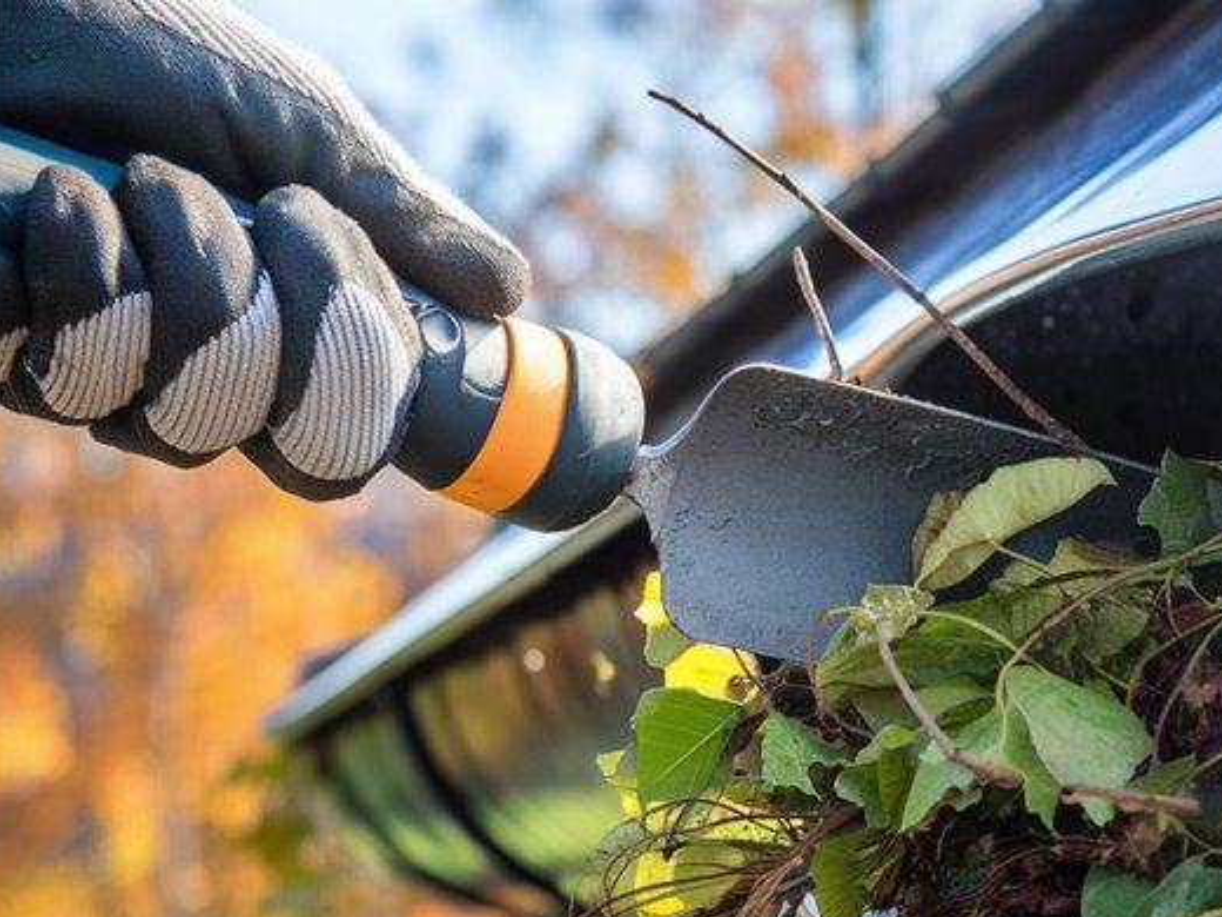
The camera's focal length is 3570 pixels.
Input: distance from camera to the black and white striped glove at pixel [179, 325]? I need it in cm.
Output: 67.1
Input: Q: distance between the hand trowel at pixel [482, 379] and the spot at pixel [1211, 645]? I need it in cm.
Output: 15.7
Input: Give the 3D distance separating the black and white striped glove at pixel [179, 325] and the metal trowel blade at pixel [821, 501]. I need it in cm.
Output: 14.1
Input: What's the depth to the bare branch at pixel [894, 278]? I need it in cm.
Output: 72.2
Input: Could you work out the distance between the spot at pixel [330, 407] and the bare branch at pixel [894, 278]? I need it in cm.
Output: 11.7
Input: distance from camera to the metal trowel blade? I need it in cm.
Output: 73.7
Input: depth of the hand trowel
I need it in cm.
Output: 72.4
